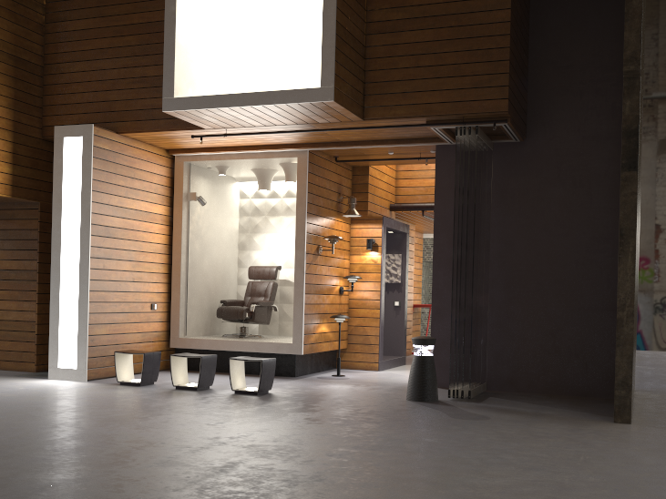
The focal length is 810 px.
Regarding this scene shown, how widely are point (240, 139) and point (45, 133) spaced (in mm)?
2574

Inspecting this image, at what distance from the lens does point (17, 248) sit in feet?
35.1

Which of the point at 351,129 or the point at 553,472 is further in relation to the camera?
the point at 351,129

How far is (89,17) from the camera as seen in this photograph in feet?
34.4

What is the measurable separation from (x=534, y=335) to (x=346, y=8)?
4.33 m

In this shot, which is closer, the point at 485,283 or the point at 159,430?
the point at 159,430

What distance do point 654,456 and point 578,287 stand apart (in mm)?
3889

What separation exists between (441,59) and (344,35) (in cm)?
109

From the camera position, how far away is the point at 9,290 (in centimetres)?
1072

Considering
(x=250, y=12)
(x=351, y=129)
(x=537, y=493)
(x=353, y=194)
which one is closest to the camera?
(x=537, y=493)

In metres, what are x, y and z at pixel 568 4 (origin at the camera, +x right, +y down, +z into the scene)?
(2.79, -2.90, 9.73)

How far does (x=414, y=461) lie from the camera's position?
5.39 metres

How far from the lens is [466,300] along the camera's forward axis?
8806 millimetres

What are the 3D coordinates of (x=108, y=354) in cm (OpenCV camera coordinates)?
(-279, 131, 1002)

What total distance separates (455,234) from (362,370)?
3850 mm

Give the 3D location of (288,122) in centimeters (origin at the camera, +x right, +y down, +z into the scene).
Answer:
(-51, -144, 928)

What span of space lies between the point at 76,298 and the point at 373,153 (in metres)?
4.32

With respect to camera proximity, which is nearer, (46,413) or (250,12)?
(46,413)

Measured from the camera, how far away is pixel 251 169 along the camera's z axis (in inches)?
468

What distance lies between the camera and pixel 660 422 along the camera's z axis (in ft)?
24.3

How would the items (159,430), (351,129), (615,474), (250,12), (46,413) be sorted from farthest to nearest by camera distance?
(250,12) → (351,129) → (46,413) → (159,430) → (615,474)

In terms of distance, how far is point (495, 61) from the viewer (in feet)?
28.2

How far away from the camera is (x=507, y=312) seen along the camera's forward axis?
9734 mm
